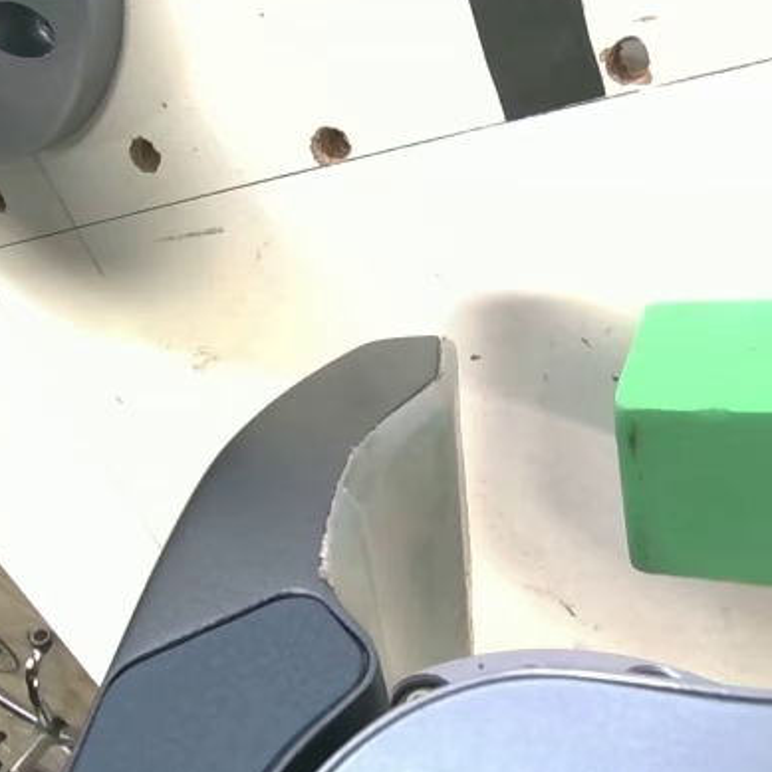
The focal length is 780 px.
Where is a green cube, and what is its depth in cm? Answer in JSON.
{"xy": [741, 447], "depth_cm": 12.8}
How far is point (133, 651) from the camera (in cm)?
7.2
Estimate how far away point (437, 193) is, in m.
0.164
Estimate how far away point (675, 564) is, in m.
0.149
